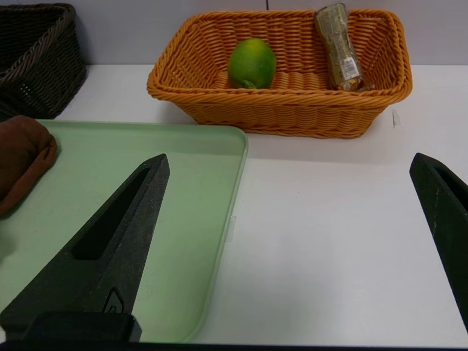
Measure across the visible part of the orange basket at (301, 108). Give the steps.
True size ≈ 29.4 cm
Edges: (149, 76), (410, 72)
Apparent size = √((410 − 149)² + (76 − 72)²) = 261 px
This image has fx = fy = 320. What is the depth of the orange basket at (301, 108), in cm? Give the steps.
Depth = focal length × true size / apparent size = 320 × 29.4 / 261 = 36.0 cm
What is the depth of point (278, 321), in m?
0.271
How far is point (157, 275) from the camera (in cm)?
30.8
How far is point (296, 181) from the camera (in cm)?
36.9
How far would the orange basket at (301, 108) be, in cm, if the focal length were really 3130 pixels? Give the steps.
Depth = focal length × true size / apparent size = 3130 × 29.4 / 261 = 352.6 cm
